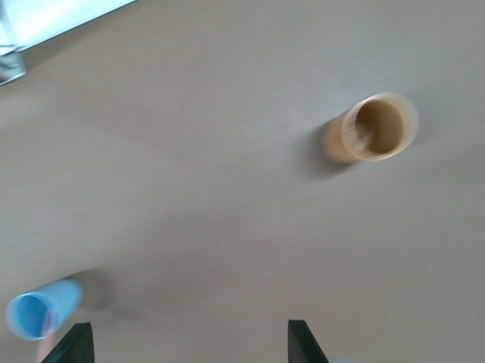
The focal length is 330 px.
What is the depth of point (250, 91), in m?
0.549
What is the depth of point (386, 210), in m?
0.550
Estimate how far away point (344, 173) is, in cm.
55.0
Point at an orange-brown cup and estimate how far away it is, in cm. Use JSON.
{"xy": [375, 127], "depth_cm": 50.9}
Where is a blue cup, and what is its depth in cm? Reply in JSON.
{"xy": [42, 313], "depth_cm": 58.7}
